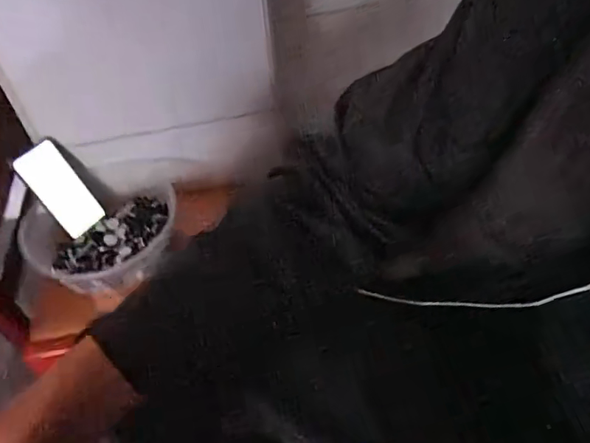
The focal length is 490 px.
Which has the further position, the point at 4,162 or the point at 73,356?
the point at 4,162

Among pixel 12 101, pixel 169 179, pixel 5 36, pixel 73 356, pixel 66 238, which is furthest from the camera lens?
pixel 169 179

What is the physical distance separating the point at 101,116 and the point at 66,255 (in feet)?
0.73

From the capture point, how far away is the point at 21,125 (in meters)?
0.73

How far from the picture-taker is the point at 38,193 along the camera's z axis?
2.497ft

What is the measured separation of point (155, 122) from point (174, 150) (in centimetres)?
7.2

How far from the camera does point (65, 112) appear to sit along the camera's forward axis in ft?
2.38

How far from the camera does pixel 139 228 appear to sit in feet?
2.58

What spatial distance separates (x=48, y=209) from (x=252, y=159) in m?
0.37

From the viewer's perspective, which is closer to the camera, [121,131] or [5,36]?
[5,36]

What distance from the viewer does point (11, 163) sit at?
726 mm

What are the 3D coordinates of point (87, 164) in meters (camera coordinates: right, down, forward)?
(-0.346, -0.095, 0.803)

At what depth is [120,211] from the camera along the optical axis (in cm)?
83.5

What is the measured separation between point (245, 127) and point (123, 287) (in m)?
0.34

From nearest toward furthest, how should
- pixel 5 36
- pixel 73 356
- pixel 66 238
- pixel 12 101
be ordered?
pixel 73 356
pixel 5 36
pixel 12 101
pixel 66 238

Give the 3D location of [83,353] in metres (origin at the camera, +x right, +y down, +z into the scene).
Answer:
(-0.137, 0.085, 0.312)

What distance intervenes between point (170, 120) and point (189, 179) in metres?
0.14

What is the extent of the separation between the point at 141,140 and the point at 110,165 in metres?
0.07

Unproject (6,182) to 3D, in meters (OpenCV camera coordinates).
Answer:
(-0.439, -0.059, 0.729)

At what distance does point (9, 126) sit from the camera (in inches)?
28.45

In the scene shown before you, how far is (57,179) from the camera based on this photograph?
77.7cm

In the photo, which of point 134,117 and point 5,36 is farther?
point 134,117

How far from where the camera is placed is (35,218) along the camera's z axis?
75.6cm
